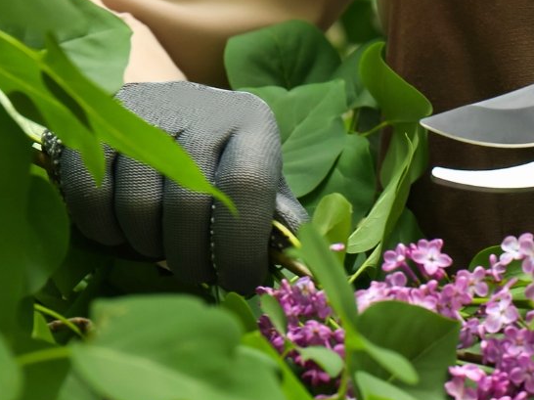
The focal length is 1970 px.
The spot at pixel (522, 333) vs the gardening glove at (174, 206): is the first one nearer the camera? yes
Check if the spot at pixel (508, 375) is closer to camera than the spot at pixel (91, 226). yes
what depth is the spot at pixel (129, 189) at The spot at pixel (129, 189) sits about 76.2 cm away.
